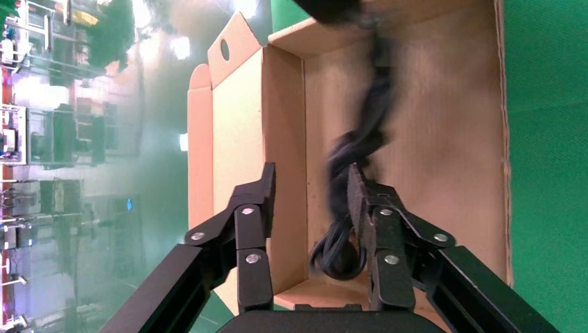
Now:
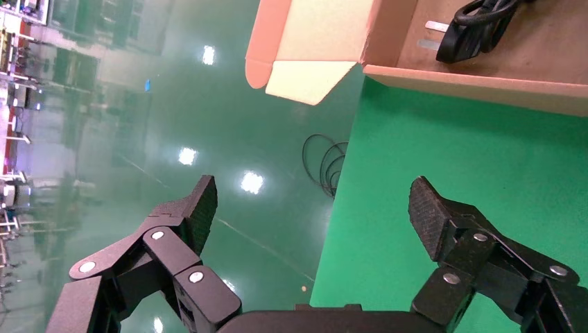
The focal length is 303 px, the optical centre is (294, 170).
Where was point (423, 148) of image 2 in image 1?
out of view
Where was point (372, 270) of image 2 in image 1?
out of view
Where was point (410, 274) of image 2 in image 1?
out of view
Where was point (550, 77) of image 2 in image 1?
hidden
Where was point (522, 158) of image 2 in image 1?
out of view
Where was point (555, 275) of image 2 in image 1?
on the gripper
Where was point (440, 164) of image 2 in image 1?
out of view
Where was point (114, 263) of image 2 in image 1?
on the gripper
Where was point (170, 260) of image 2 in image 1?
on the gripper
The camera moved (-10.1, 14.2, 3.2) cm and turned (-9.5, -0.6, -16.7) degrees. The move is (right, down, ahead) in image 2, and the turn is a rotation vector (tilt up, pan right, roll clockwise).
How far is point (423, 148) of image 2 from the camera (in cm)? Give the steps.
Same point in image 1: out of view, so can't triangulate
Estimated depth ≈ 26.5 cm
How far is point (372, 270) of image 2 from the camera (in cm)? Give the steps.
Same point in image 1: out of view, so can't triangulate
Estimated depth ≈ 29.1 cm
